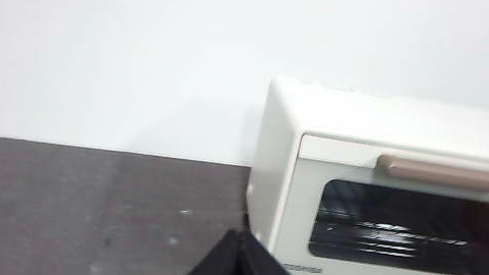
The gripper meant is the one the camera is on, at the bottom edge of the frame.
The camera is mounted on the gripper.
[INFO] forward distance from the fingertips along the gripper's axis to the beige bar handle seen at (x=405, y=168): 26.8 cm
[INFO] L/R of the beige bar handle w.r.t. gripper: right
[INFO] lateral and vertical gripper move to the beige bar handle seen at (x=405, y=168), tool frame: 14.5 cm to the right, 8.4 cm down
